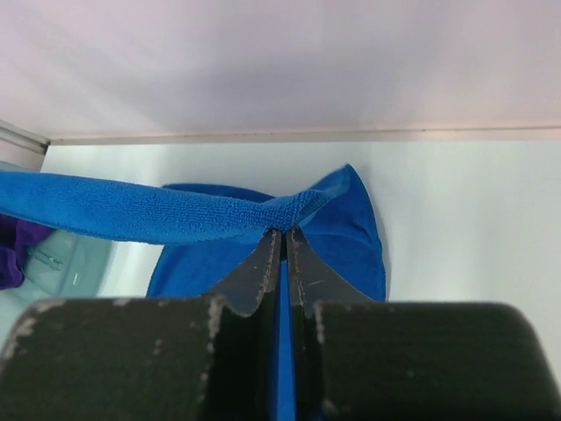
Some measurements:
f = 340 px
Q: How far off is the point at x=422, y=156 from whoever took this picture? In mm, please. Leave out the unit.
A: 364
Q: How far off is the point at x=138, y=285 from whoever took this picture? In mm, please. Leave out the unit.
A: 469
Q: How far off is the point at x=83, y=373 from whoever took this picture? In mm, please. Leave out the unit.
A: 34
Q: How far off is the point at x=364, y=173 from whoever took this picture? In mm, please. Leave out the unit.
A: 388
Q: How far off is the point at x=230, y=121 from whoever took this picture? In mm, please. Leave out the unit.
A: 392
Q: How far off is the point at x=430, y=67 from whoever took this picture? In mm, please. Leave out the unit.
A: 251
